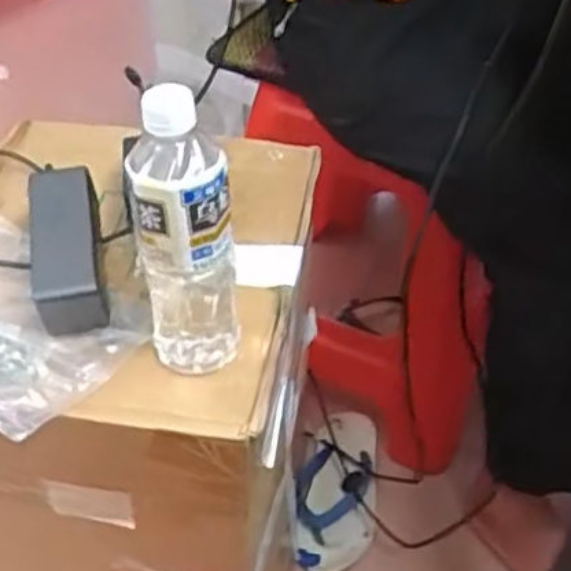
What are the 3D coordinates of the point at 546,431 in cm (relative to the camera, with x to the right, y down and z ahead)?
(25.2, 14.1, 80.6)

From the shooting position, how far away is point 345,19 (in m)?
0.786

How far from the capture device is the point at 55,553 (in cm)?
71.3

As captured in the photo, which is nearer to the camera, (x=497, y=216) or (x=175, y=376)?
(x=175, y=376)

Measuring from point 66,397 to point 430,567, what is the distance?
0.546 meters

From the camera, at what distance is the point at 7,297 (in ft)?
2.151

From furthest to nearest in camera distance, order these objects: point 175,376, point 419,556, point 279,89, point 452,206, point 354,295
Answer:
point 354,295
point 419,556
point 279,89
point 452,206
point 175,376

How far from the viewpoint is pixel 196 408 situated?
578 mm

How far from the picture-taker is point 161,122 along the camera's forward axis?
0.470 meters

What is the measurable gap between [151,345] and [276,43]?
377 mm

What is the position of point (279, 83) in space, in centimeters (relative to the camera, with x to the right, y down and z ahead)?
(-0.7, -20.5, 84.6)

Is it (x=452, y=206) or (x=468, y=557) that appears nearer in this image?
(x=452, y=206)

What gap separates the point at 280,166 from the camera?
760mm

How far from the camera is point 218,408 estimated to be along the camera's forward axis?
57.8 centimetres

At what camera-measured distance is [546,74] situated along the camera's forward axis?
2.071 feet

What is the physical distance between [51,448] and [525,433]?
18.44 inches

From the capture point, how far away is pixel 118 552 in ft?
2.261

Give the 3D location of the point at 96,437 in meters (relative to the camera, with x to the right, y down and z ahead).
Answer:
(-0.136, 0.109, 0.582)

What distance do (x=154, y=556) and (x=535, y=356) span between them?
38.4cm

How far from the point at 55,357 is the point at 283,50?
409mm

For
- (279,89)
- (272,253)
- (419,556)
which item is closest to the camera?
(272,253)

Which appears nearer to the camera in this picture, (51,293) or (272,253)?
(51,293)

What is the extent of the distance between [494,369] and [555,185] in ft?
0.627
